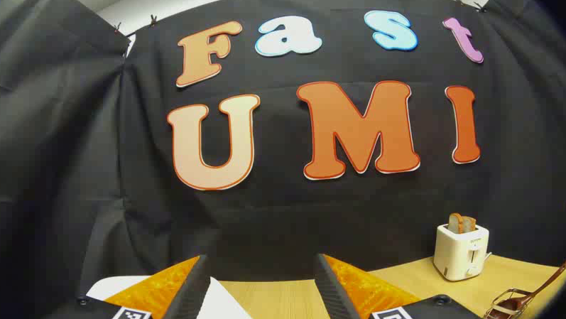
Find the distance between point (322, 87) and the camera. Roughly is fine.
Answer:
693 mm
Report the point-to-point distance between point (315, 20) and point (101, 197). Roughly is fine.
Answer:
1170 mm
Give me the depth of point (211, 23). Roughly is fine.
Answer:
880 mm
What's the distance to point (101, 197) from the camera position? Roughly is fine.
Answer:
635 mm
